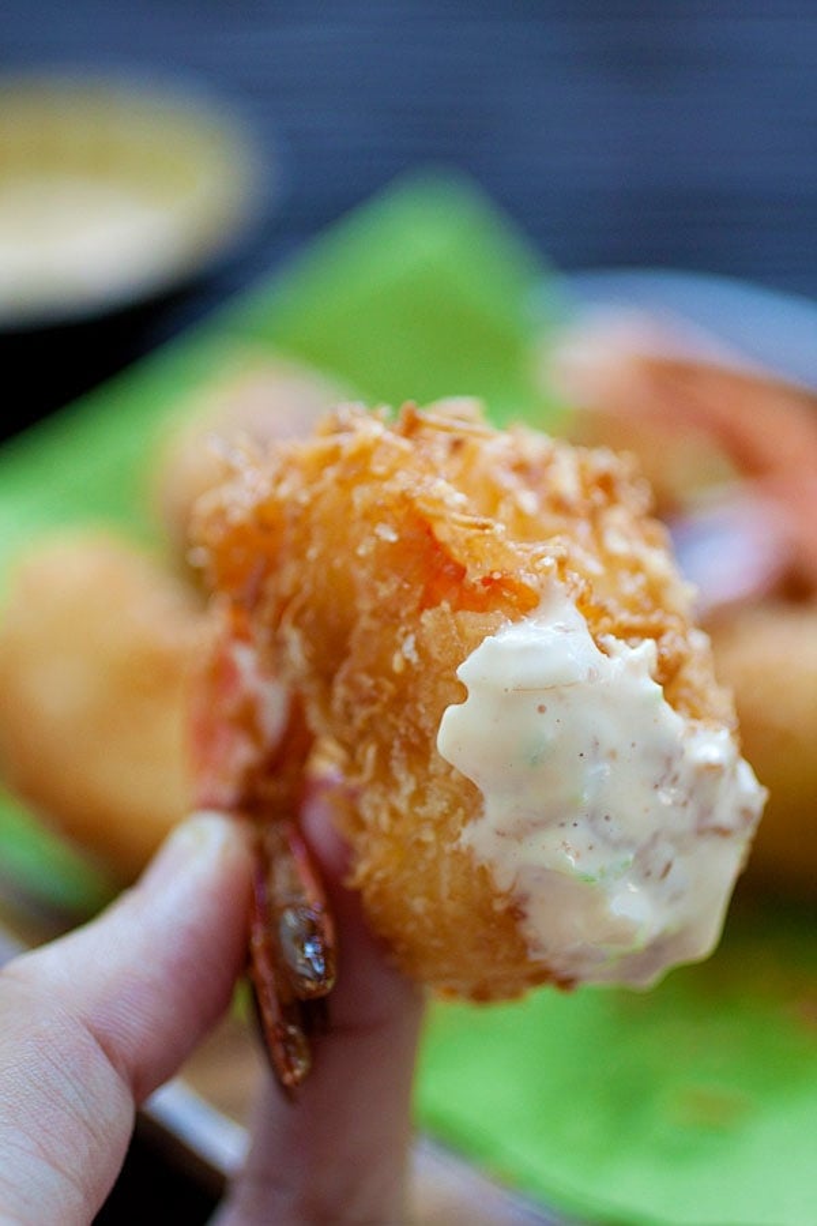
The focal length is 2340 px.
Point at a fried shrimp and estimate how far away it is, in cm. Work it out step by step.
Position in the image: (486, 696)
Endpoints: (311, 439), (666, 966)
Size in pixels = sqrt((666 - 311)**2 + (966 - 439)**2) = 635 px
True size ~ 6.3 cm
Depth = focal length * true size / size in pixels = 2340 * 6.3 / 635 = 23.2 cm
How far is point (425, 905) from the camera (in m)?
0.235
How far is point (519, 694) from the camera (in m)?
0.217
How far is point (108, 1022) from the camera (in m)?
0.240
